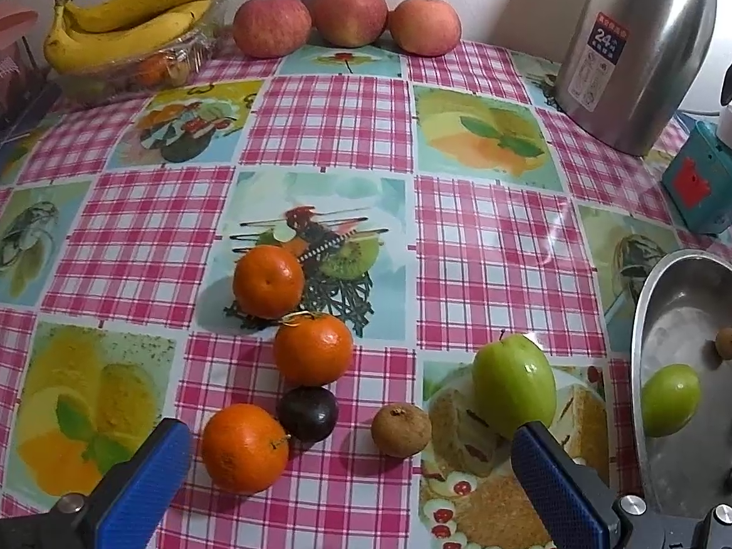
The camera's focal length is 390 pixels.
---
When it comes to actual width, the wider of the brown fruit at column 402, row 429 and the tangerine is the tangerine.
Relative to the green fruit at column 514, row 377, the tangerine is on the left in the image.
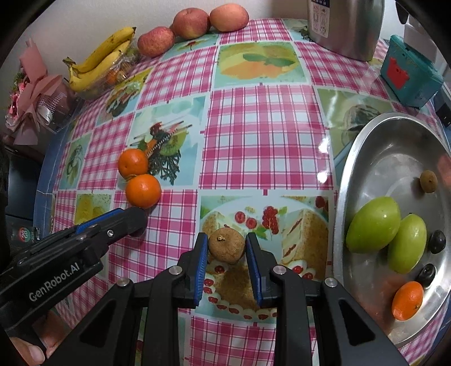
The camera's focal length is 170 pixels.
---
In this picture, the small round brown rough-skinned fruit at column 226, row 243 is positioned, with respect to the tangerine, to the right.
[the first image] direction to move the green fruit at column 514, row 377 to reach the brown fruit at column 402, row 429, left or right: left
